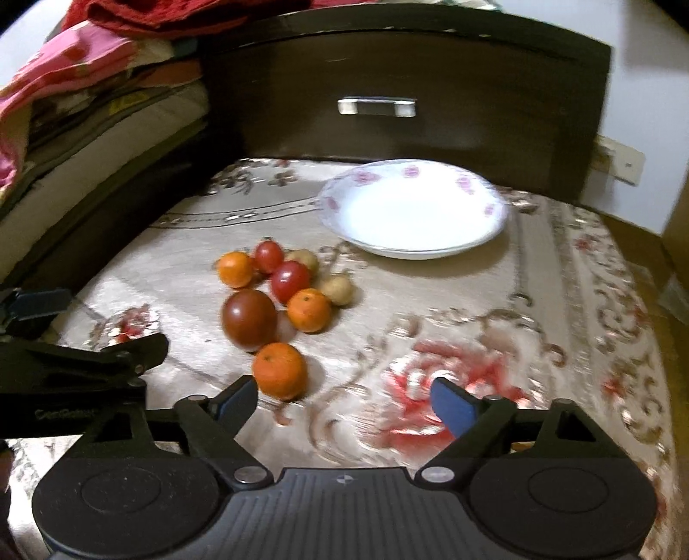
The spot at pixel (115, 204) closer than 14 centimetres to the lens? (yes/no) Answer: No
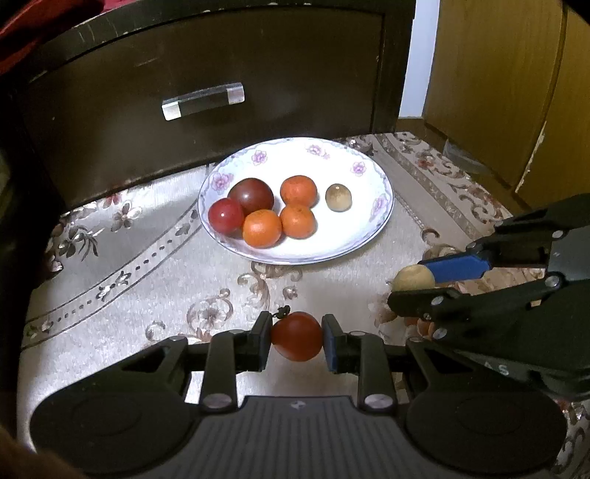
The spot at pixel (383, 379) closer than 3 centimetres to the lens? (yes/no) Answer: No
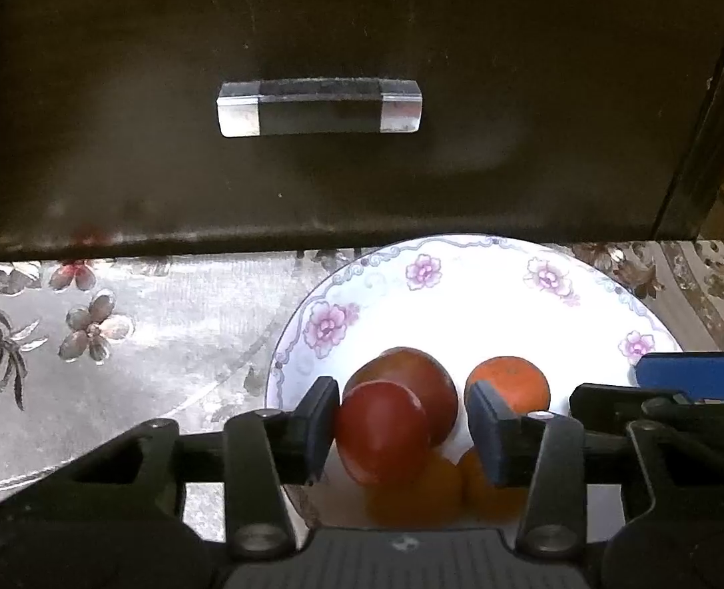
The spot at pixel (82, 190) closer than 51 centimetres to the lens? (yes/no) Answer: Yes
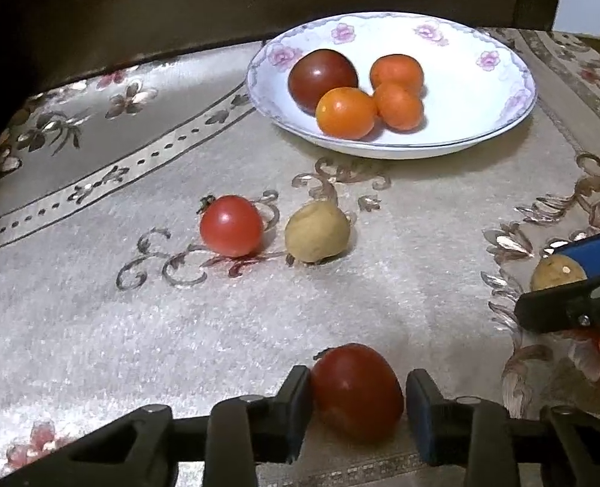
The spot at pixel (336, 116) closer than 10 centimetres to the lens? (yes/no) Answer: No
